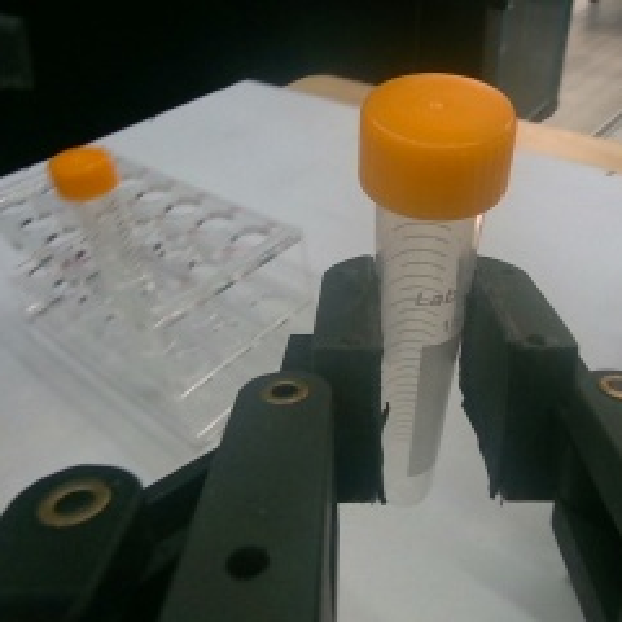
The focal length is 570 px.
A time-of-flight sensor at the camera times light round trips. Which gives the shorter round trip: the orange-capped tube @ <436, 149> or the orange screw cap @ <81, 167>? Format: JSON
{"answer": "the orange-capped tube"}
Does a tool sliding straight from the orange-capped tube to the orange screw cap @ <81, 167> move toward the image's left edge? Format: JSON
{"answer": "yes"}
Suppose the orange screw cap @ <81, 167> is pushed on its right side, camera view. Does it slide toward the orange-capped tube? Format: JSON
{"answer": "no"}
